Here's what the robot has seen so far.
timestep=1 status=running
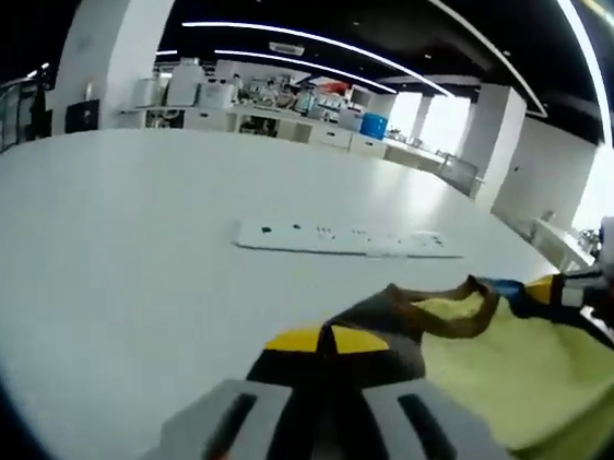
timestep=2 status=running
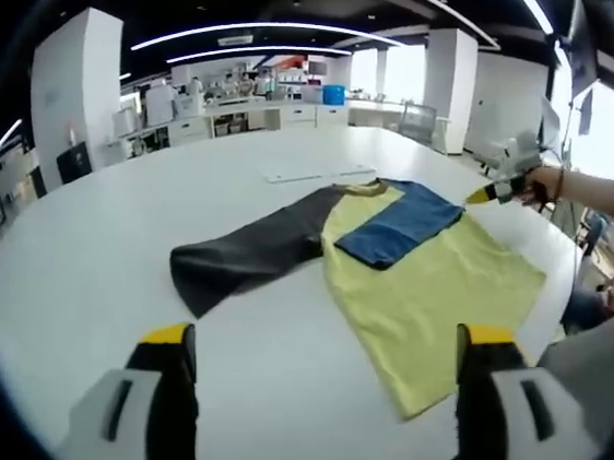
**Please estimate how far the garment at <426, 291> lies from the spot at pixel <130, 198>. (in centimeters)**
~70.9 cm

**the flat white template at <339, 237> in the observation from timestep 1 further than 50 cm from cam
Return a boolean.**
False

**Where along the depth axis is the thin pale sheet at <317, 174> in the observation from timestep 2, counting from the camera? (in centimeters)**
~57.6 cm

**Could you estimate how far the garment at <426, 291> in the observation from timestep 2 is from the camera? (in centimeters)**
~26.7 cm

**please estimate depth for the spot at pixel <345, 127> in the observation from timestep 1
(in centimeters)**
~247.9 cm

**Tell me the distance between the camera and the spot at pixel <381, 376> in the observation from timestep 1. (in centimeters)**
~6.7 cm

